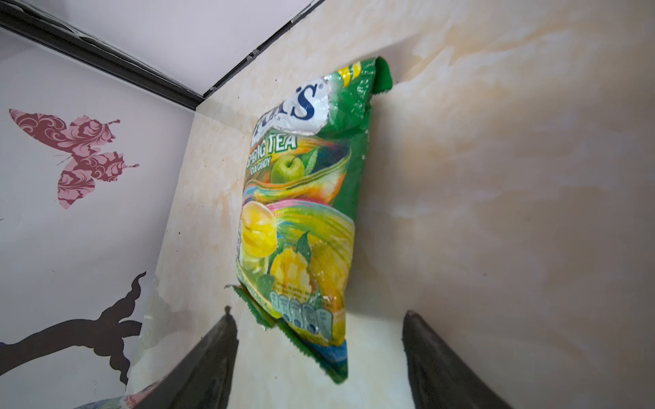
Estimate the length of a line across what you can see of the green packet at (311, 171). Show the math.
Actual span ≈ 12.9 cm
Edges: (286, 334), (326, 75)
Span in the image = √((326 − 286)² + (334 − 75)²) = 262 px
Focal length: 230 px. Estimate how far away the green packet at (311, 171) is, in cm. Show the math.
Distance from the camera = focal length × actual span ÷ span in the image = 230 × 12.9 ÷ 262 = 11.3 cm
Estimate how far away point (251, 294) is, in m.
0.147
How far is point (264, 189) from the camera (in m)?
0.134
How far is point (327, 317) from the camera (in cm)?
9.2
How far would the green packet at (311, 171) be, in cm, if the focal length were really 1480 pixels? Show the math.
Distance from the camera = focal length × actual span ÷ span in the image = 1480 × 12.9 ÷ 262 = 72.9 cm
